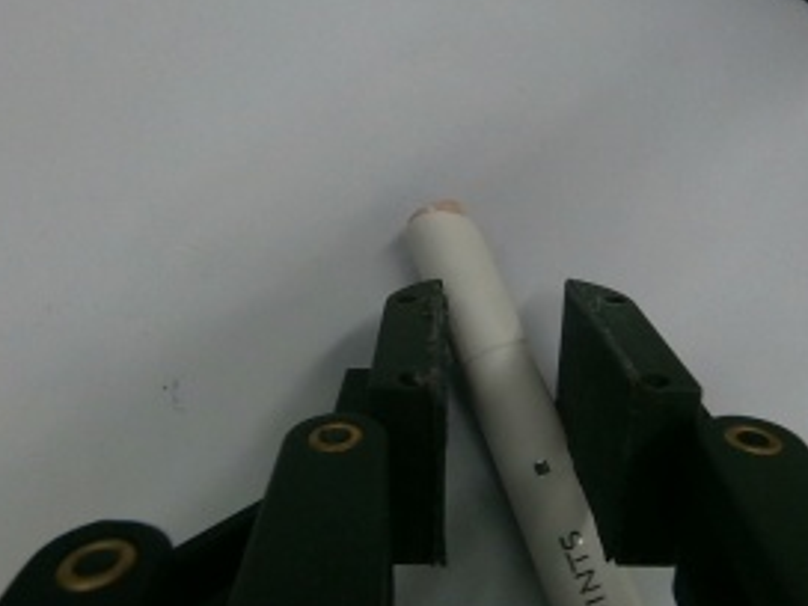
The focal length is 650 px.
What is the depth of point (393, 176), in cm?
12.8
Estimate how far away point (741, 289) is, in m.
0.122
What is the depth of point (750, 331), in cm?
11.9
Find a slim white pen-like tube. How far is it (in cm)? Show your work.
Location: (589, 595)
Edges: (488, 447), (556, 418)
Size in pixels = sqrt((556 - 488)^2 + (447 - 418)^2) = 74 px
Actual size: about 1.0 cm
Depth = focal length * actual size / size in pixels = 650 * 1.0 / 74 = 8.8 cm
